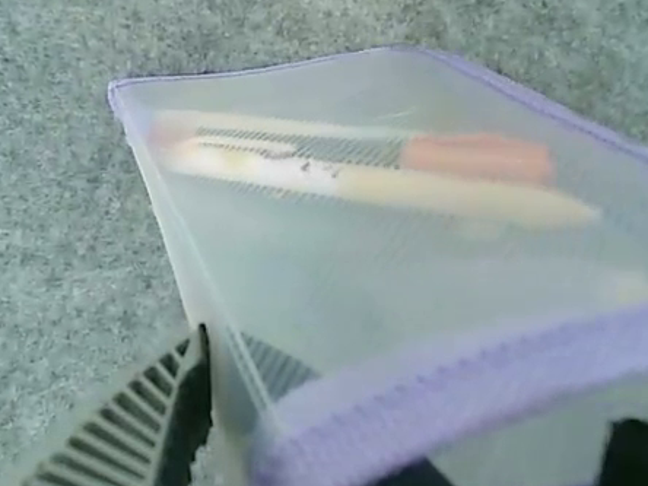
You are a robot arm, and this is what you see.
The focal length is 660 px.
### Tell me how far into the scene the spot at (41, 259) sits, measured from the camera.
about 249 mm

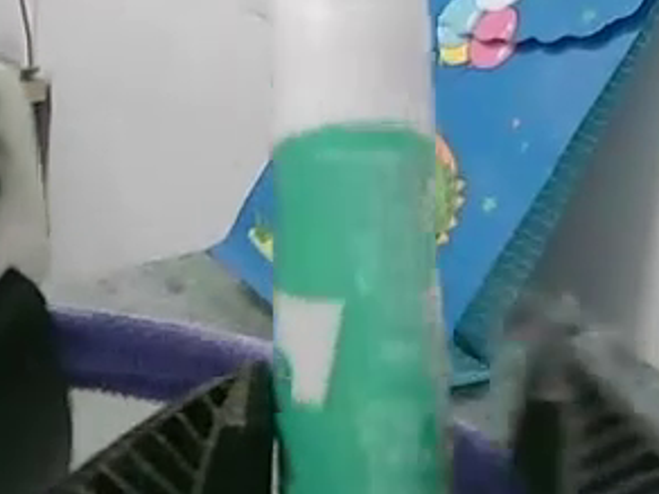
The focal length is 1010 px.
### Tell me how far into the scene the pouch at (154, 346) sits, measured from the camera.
about 137 mm

